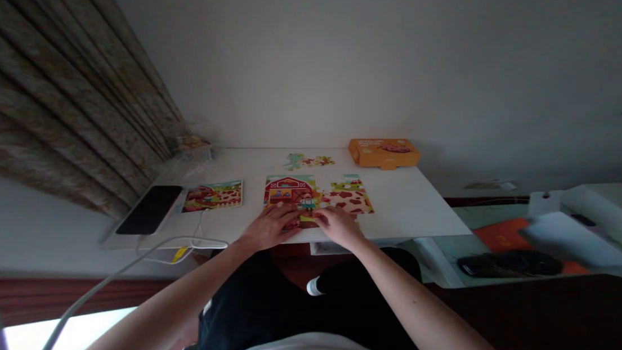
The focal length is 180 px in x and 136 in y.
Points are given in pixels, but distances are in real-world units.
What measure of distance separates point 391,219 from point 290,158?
16.35 inches

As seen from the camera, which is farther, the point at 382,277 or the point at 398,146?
the point at 398,146

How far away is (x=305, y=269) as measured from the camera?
1001 millimetres

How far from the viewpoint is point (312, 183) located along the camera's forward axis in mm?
572

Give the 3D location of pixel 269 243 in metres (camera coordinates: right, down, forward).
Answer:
(-0.092, 0.201, 0.390)

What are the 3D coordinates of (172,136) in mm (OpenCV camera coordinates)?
(-435, -162, 523)

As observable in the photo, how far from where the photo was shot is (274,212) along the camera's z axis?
0.439 m

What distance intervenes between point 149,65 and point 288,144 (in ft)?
1.490

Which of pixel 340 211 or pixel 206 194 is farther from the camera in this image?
pixel 206 194

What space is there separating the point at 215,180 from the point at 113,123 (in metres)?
0.286

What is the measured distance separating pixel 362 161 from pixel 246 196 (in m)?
0.414

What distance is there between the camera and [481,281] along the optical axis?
1.987 feet

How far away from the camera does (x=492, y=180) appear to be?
44.61 inches

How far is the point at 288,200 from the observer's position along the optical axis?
0.515m

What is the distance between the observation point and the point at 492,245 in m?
0.722

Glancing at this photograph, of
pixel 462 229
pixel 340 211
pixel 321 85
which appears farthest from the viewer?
pixel 321 85

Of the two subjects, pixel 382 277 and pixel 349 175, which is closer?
pixel 382 277

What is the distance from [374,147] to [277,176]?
14.89 inches

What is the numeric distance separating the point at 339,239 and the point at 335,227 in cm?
3.1

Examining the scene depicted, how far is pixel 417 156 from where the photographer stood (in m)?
0.667

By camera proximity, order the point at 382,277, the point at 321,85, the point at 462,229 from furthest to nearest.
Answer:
the point at 321,85 → the point at 462,229 → the point at 382,277

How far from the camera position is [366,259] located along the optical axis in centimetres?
35.7

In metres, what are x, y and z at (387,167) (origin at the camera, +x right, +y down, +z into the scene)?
(0.272, -0.036, 0.642)
